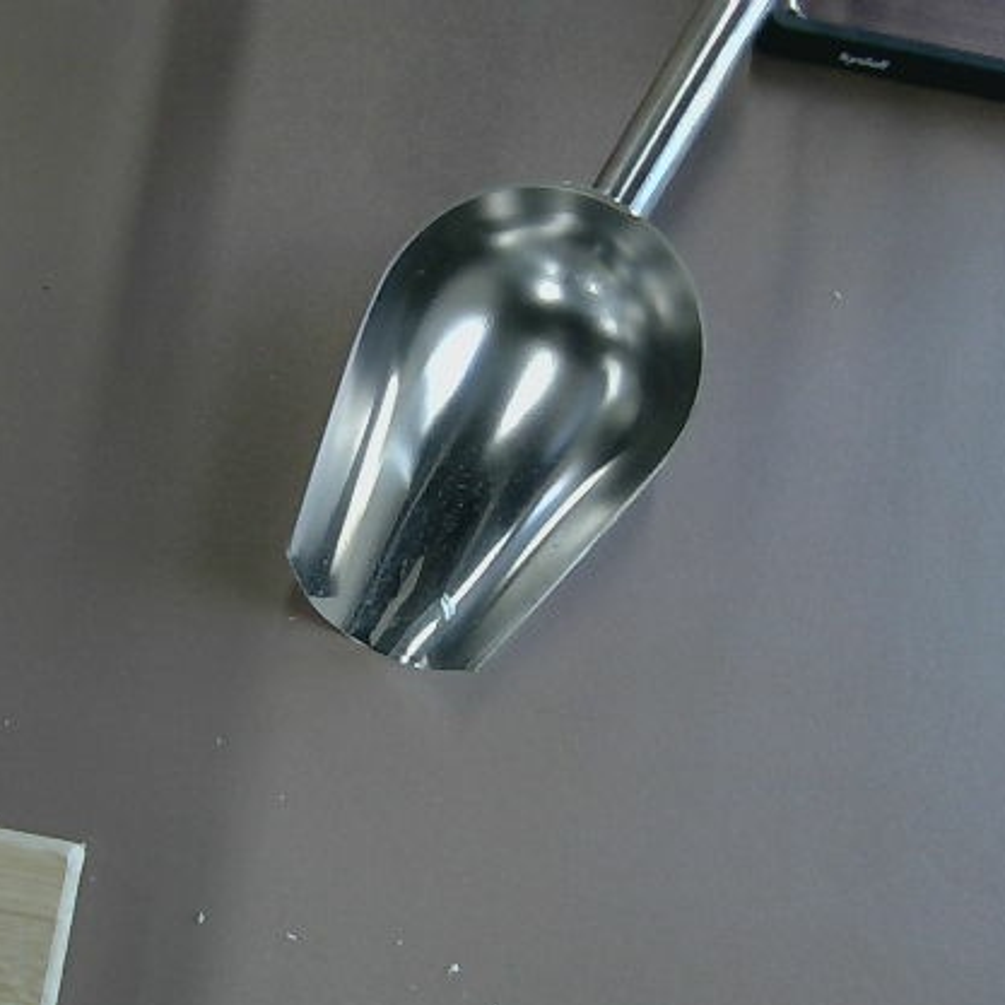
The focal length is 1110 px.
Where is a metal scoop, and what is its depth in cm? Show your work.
Location: (502, 459)
Edge pixels: (397, 661), (651, 82)
Span in the image = √((651 - 397)² + (661 - 82)²) = 632 px
Physical span ≈ 18.5 cm
Distance = focal length × physical span / span in the image = 1110 × 18.5 / 632 = 32.5 cm
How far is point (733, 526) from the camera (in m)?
0.355
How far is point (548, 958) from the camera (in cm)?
35.0
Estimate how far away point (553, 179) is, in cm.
35.9
